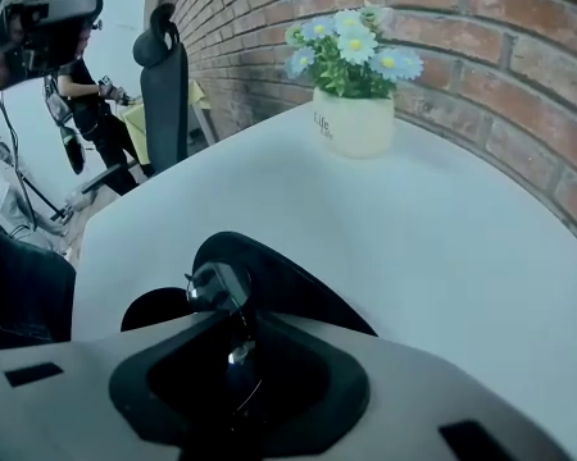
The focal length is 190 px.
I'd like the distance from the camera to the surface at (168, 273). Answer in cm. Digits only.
17.8

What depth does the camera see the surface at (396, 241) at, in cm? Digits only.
18.1

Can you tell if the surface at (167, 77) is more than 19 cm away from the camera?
Yes

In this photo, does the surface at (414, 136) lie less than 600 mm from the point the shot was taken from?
Yes

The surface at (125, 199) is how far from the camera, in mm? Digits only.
267

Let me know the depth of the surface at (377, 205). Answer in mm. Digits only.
208

